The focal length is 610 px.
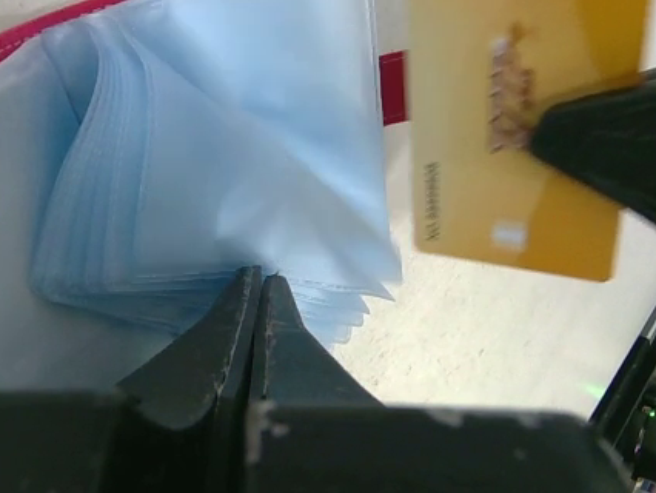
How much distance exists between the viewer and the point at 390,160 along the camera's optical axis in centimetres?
20.3

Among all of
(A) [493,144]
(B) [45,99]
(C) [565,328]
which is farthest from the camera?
(C) [565,328]

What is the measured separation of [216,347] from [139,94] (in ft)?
0.183

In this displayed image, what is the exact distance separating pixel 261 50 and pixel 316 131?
24 mm

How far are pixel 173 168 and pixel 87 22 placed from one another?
3.4 centimetres

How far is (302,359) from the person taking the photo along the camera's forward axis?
9.2cm

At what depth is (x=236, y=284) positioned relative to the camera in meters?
0.131

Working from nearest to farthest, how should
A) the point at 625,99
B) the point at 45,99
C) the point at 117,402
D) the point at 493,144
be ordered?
the point at 117,402 < the point at 45,99 < the point at 625,99 < the point at 493,144

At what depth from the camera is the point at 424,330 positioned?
0.240 meters

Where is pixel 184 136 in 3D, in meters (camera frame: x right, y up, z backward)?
(-0.031, 0.023, -0.126)

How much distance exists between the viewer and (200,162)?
0.426 feet

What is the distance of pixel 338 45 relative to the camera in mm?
144

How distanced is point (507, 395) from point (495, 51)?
20.6 centimetres

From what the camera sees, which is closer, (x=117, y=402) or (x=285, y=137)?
(x=117, y=402)

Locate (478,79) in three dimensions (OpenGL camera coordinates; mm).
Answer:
(36, 41, -149)

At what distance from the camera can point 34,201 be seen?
11.3 centimetres

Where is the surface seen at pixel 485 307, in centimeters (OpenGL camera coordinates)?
(6.8, -2.6, -27.1)

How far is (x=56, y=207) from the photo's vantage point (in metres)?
0.114

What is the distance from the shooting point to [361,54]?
148 mm

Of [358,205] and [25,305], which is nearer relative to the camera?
[25,305]

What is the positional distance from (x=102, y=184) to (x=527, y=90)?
100 mm

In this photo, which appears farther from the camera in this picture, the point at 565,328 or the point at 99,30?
the point at 565,328
